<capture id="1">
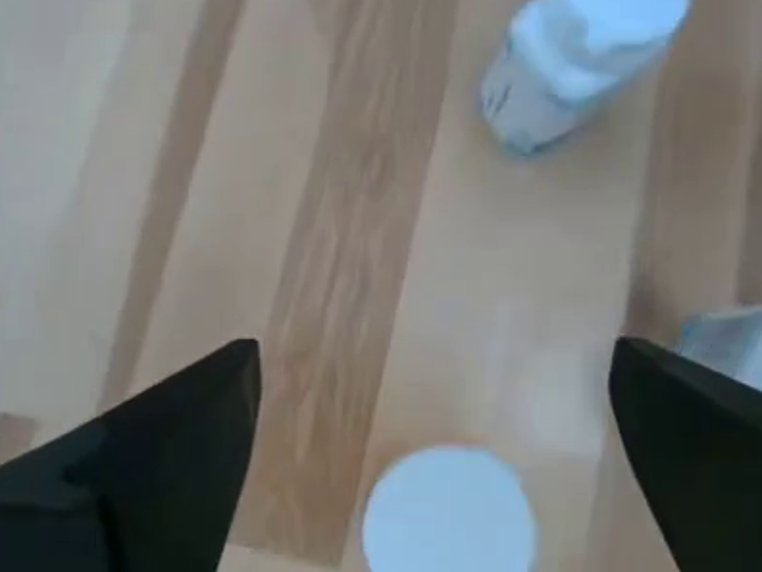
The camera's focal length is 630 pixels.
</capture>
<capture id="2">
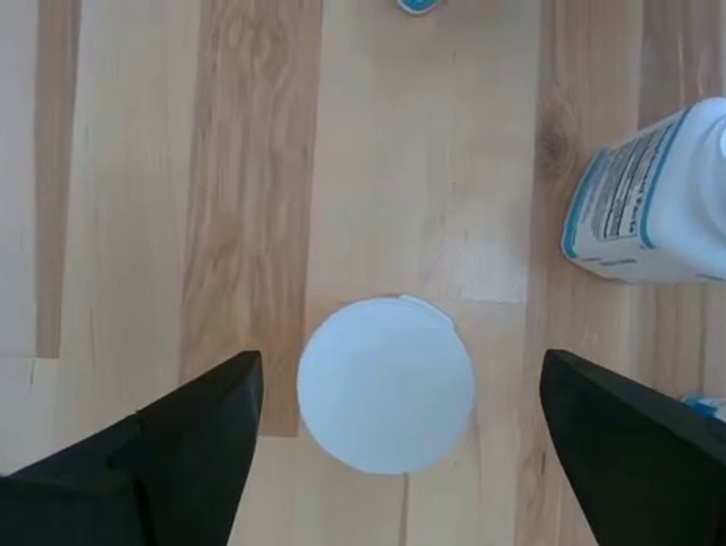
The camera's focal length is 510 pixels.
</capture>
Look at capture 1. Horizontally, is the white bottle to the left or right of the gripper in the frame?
right
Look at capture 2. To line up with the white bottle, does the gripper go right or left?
right
